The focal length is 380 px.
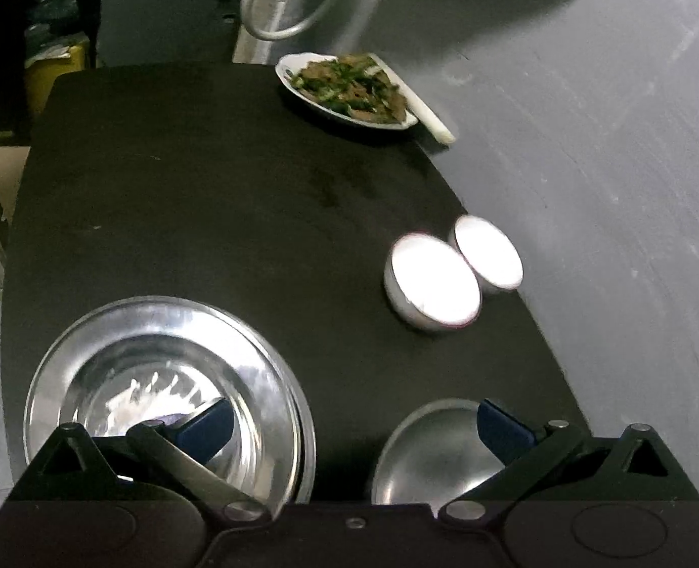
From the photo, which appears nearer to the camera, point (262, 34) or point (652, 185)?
point (652, 185)

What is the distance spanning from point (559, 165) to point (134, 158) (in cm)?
42.7

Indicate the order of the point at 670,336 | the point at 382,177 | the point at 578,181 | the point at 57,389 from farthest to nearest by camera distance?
the point at 382,177, the point at 578,181, the point at 670,336, the point at 57,389

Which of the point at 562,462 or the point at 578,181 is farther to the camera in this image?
the point at 578,181

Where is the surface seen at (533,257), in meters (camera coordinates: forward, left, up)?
(0.389, -0.206, 0.032)

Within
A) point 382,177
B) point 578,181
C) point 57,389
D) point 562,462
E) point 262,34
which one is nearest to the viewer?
point 562,462

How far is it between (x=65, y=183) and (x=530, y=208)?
1.551ft

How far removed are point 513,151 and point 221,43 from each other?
99.5 cm

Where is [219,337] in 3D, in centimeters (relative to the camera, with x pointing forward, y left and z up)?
(21.9, 7.9, -3.1)

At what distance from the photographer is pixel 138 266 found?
0.252 m

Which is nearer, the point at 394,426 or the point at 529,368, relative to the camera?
the point at 394,426

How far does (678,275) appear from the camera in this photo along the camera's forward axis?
0.807 feet

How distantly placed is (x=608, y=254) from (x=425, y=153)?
0.945ft

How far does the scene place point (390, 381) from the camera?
0.915ft

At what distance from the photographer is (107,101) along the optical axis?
0.338 meters

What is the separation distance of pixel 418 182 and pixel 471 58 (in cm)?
18.5

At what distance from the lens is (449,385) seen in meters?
0.296

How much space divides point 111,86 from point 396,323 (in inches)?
17.39

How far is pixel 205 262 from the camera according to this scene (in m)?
0.276

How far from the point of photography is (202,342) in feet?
0.709

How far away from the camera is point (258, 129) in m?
0.394

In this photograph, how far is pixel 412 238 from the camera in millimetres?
323

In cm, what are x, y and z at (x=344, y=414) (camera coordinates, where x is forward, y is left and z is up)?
(25.0, 0.4, -9.0)
